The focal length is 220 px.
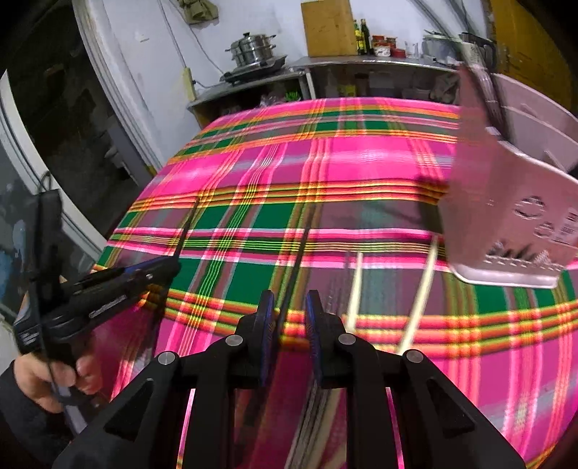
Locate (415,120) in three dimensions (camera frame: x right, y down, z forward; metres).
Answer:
(0.222, -0.213, 0.297)

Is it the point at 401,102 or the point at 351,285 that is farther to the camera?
the point at 401,102

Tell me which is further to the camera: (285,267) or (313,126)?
(313,126)

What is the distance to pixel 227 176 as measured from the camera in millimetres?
292

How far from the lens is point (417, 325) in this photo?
123 millimetres

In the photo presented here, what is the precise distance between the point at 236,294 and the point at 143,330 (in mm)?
110

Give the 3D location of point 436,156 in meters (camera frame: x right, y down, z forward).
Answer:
(0.191, -0.112, 0.223)

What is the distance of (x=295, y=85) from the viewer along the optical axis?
0.96 metres

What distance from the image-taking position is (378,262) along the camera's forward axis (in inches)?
6.37

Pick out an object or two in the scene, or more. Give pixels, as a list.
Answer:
- pink utensil basket (506,217)

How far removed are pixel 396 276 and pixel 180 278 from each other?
0.20m

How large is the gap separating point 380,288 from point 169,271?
19.1 centimetres

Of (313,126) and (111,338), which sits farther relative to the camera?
(313,126)

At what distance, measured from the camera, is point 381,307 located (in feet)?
0.46

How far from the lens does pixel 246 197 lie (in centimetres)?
25.6

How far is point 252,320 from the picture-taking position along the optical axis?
95 mm

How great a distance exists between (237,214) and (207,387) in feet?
0.67

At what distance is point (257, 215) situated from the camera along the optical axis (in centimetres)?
23.1
